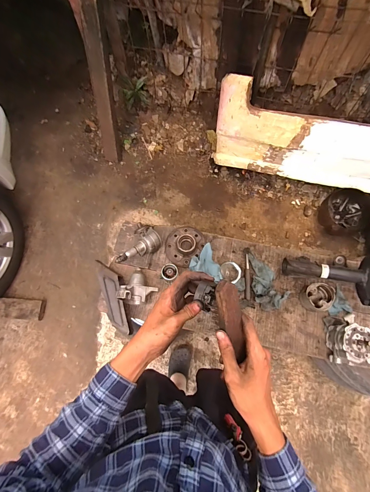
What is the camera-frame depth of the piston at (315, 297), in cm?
85.1
